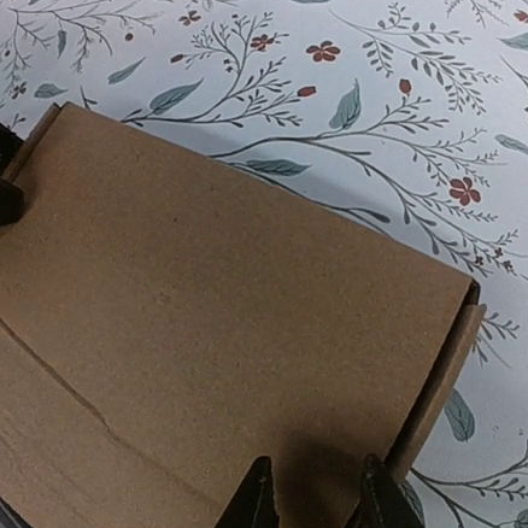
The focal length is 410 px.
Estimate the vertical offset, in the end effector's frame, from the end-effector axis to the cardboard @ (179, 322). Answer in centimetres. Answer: 2.3 up
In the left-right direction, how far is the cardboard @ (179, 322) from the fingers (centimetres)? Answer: 3.9 left
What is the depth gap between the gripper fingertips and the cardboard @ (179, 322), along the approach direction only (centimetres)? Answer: 3.4
